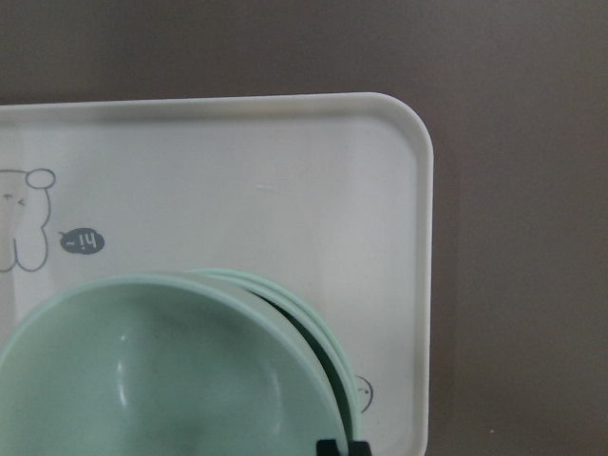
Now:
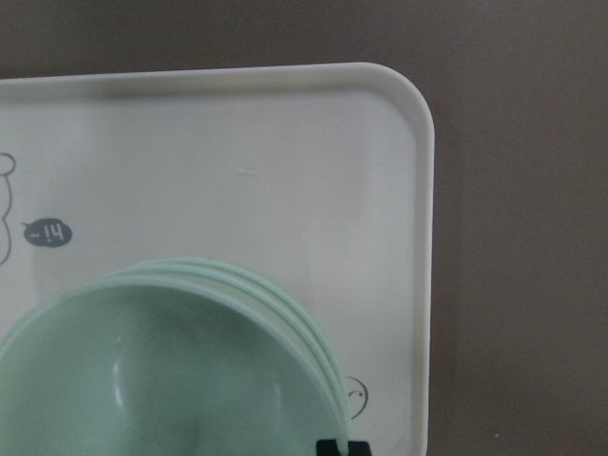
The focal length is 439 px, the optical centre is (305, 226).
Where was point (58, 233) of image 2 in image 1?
[92, 241]
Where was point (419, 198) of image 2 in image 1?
[420, 212]
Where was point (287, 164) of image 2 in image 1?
[301, 181]
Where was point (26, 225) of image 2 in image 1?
[62, 234]
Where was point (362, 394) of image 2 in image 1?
[368, 392]
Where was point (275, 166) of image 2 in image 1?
[290, 183]
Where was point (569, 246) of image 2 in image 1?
[555, 257]
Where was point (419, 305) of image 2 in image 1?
[420, 310]
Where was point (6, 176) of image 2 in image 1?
[46, 189]
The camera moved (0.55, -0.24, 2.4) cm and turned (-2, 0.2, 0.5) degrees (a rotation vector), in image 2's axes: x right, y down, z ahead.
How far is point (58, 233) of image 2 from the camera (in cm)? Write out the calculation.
In image 1: (92, 241)
Lens distortion: small
With the camera's turn undone = (92, 241) rotated by (2, -0.2, -0.5) degrees = (90, 228)
Disparity in x = 90 − 58 = 32 px
Pixels from centre = 90 − 305 = -215 px
Depth = (focal length × move right − pixels from centre × move ahead) / disparity = (439 × 0.55 − (-215) × 2.4) / 32 = (241.45 − (-516)) / 32 = 757.45 / 32 = 23.7 cm
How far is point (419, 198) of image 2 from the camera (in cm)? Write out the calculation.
In image 1: (420, 212)
Lens distortion: small
With the camera's turn undone = (420, 212) rotated by (2, -0.2, -0.5) degrees = (418, 196)
Disparity in y = 196 − 198 = -2 px, too small to triangulate
Estimated depth ≈ 21.6 cm
